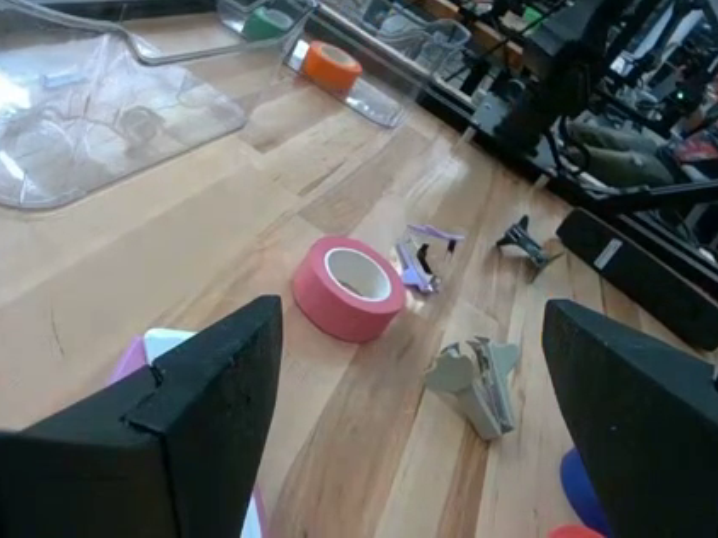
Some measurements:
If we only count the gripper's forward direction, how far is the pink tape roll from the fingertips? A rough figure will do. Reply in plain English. The pink tape roll lies ahead of the gripper tips, along the gripper axis, by 199 millimetres.
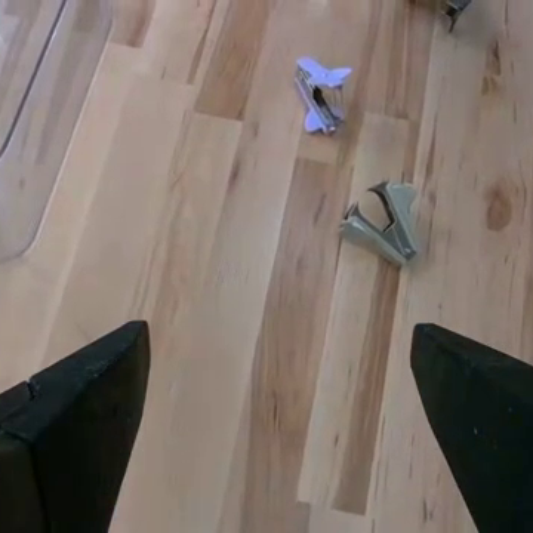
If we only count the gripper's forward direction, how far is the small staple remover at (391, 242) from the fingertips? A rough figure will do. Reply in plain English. The small staple remover at (391, 242) lies ahead of the gripper tips, along the gripper axis, by 217 millimetres.
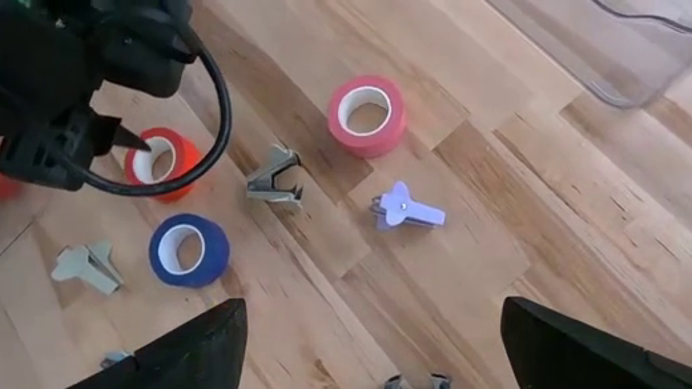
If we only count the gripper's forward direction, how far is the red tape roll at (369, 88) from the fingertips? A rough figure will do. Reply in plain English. The red tape roll at (369, 88) lies ahead of the gripper tips, along the gripper axis, by 276 millimetres.
